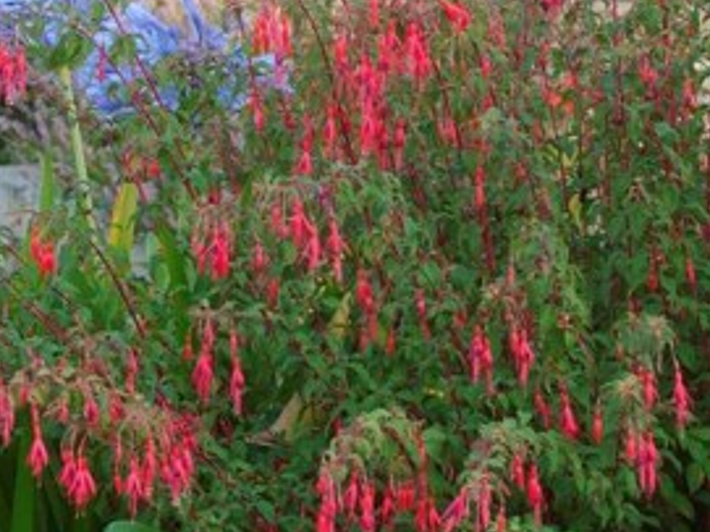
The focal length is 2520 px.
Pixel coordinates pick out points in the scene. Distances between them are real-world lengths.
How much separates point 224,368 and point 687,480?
2.27 ft

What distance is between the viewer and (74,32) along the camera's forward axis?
3845mm

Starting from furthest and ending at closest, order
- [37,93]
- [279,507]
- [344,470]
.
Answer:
[37,93] > [279,507] > [344,470]

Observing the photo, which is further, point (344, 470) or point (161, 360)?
point (161, 360)

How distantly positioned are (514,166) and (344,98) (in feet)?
0.82

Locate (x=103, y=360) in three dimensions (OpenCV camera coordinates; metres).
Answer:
(-0.33, 0.12, 3.28)

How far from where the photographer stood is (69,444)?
310 cm

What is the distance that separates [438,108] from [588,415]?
483 mm

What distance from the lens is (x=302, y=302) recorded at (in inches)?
134

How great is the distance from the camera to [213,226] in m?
3.11

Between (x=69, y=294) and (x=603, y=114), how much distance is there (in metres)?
0.91

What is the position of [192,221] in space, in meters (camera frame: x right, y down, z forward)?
(-0.22, -0.06, 3.46)

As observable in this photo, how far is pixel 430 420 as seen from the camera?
11.0 feet

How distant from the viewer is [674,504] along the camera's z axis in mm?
3290

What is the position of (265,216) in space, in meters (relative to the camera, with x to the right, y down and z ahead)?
(-0.11, -0.06, 3.09)

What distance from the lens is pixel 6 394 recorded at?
3032 mm

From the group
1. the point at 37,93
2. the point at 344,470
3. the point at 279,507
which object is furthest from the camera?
the point at 37,93

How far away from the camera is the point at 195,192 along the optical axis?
3.76 metres

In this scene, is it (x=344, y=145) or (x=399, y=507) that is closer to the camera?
(x=399, y=507)

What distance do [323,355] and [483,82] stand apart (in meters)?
0.42

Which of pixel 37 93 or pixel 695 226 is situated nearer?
pixel 695 226

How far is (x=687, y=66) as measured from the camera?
3529 millimetres

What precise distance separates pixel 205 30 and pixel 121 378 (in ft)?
3.02
